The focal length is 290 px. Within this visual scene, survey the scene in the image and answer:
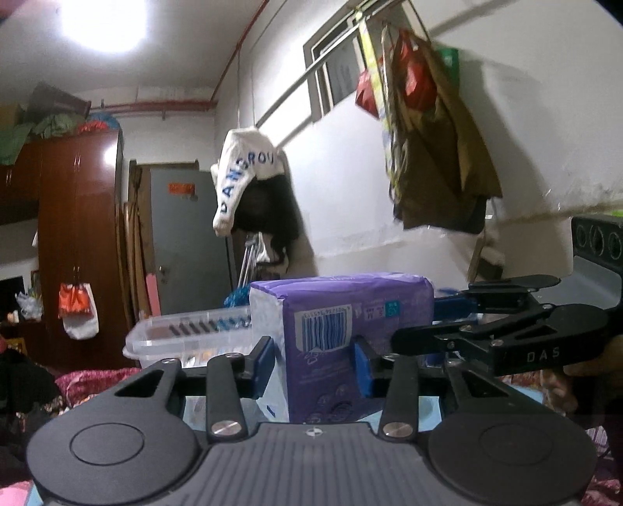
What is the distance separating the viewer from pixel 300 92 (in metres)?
1.41

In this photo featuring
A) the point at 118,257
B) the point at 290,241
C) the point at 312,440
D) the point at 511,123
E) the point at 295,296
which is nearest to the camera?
the point at 312,440

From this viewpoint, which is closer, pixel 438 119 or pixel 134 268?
pixel 438 119

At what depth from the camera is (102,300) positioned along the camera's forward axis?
193.3 cm

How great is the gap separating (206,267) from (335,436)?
2.88m

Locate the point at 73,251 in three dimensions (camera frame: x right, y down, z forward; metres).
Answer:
(-1.973, -0.207, 1.795)

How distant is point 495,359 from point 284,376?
0.11 m

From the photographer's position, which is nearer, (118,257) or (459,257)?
(459,257)

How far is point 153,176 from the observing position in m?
2.43

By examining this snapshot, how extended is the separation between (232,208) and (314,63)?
783 millimetres

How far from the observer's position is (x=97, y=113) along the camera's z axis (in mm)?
2033

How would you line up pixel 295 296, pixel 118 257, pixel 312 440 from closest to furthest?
pixel 312 440 < pixel 295 296 < pixel 118 257

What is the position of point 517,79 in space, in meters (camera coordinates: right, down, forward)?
(0.575, -0.549, 0.512)

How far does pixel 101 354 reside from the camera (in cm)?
188.7

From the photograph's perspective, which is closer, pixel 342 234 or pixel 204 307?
pixel 342 234

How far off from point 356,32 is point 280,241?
111.8cm

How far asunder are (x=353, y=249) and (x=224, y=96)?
2.51 meters

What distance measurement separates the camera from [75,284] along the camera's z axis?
5.914 feet

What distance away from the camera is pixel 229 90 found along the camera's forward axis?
241.1 cm

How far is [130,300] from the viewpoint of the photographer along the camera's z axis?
7.386 feet

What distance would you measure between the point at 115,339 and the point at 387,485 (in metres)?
2.58

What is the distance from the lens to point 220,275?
9.258ft

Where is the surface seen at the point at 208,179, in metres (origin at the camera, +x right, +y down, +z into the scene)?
(-1.055, -0.996, 2.740)
